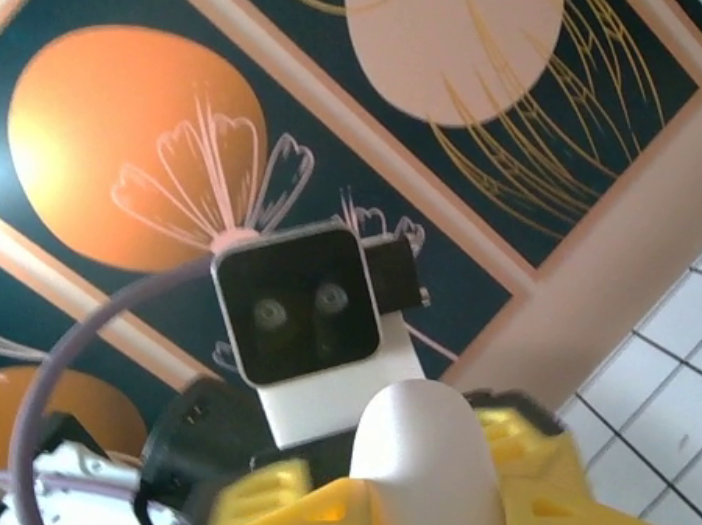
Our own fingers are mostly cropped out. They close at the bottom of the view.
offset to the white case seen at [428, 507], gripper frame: 0.1 in left / 0.3 in up / 0.2 in back.
